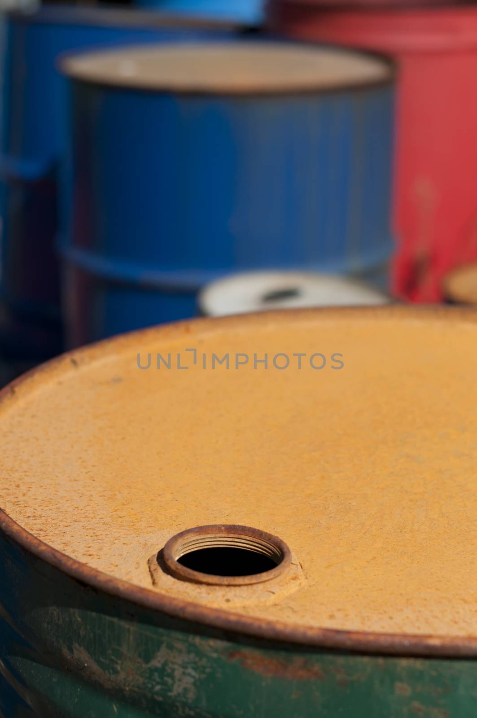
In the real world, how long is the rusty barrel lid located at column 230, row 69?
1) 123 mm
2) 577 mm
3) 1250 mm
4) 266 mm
2
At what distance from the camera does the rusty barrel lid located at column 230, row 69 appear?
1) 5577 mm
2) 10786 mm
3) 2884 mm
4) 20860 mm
3
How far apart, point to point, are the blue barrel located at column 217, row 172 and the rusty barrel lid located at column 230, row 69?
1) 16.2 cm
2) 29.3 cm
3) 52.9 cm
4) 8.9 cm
3
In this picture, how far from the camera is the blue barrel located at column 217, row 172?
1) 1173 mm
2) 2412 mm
2
